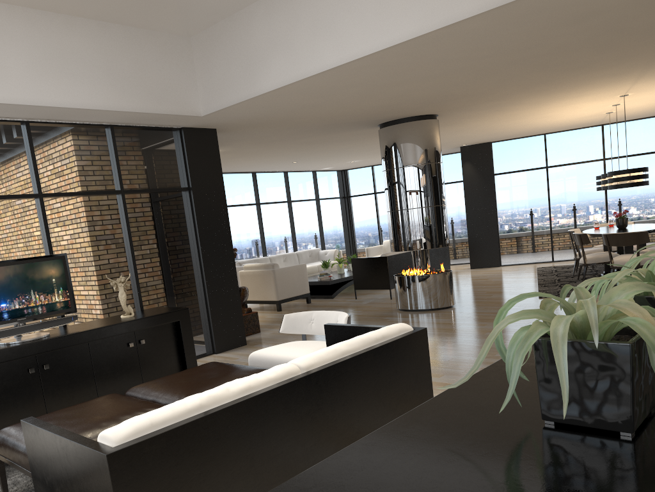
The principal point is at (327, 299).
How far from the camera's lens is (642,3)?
412 cm

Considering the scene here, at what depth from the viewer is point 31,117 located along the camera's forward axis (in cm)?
530

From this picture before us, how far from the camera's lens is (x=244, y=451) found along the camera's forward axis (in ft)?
7.79

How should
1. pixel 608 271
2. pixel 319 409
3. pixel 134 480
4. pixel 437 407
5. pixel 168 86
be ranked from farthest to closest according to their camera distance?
pixel 608 271 → pixel 168 86 → pixel 319 409 → pixel 134 480 → pixel 437 407

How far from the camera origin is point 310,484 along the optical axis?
32.4 inches

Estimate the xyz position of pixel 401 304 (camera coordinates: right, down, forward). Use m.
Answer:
(1.10, 0.07, 8.41)

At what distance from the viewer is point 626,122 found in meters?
11.4

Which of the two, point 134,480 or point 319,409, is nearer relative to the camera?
point 134,480

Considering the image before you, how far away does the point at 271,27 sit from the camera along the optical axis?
5.23 meters

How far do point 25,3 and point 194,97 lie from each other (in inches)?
68.6

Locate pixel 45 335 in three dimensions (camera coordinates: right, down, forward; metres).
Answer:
(-2.49, 0.31, 4.99)

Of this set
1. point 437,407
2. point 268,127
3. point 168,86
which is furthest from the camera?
point 268,127

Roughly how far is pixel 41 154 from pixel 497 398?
5.69 metres

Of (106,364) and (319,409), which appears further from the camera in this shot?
(106,364)

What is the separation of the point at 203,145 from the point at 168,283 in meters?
1.72

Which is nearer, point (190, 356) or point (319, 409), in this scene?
point (319, 409)

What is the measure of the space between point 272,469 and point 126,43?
187 inches

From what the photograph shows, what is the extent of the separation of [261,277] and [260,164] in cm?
269

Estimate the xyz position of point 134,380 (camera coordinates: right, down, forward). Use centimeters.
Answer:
(-189, 78, 553)

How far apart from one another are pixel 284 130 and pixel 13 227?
146 inches

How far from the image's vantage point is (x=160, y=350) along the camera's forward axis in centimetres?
574

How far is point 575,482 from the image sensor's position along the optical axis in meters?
0.74

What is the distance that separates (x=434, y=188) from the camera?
7.93m
